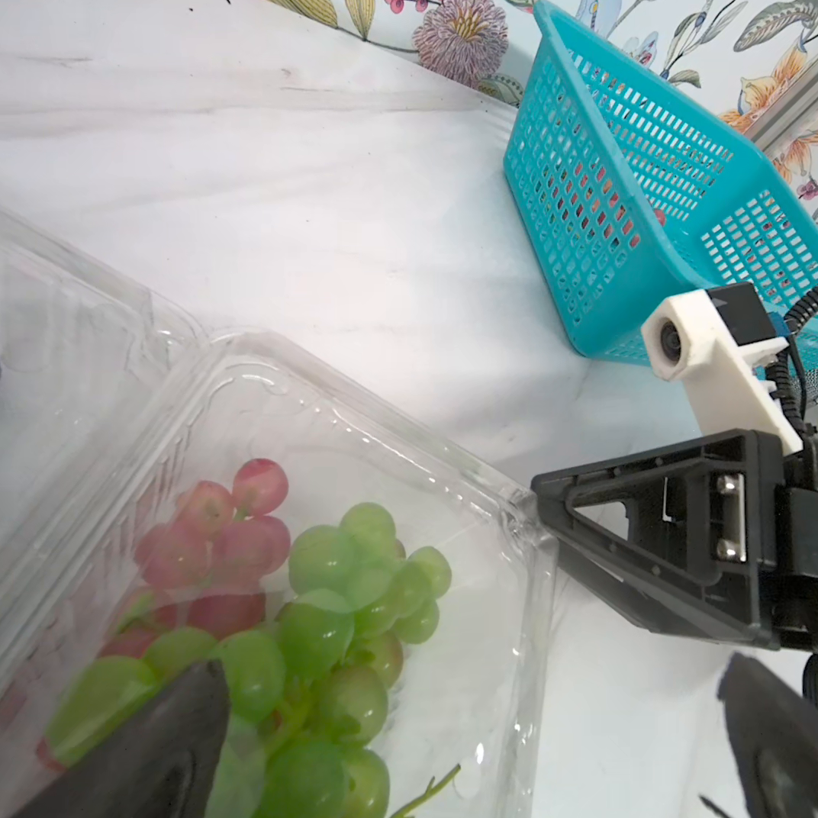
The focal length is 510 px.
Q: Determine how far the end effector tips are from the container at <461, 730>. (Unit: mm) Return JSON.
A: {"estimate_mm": 123}
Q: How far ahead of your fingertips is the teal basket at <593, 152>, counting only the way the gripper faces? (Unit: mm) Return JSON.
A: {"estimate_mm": 286}
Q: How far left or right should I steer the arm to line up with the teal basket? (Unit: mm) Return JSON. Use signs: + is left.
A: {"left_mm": -72}
